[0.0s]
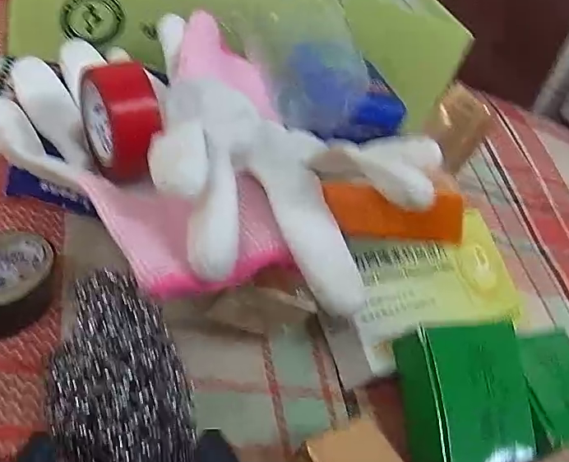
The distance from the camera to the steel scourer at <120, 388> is 14.0 centimeters.
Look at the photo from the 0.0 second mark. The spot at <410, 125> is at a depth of 41.1 centimeters.
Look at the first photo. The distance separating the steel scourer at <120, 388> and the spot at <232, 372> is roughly 8.4 centimeters.
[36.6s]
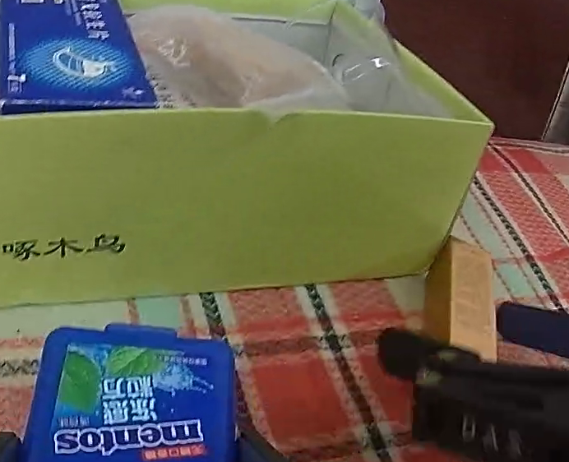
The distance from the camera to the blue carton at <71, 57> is 21.5 centimeters.
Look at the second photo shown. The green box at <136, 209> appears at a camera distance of 21.4 centimeters.
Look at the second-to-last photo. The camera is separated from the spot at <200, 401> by 20.5 centimeters.
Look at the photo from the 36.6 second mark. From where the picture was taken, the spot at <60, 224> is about 20.6 centimeters away.
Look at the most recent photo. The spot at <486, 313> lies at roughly 25.6 centimeters from the camera.
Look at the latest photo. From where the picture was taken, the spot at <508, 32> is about 43.2 centimeters away.
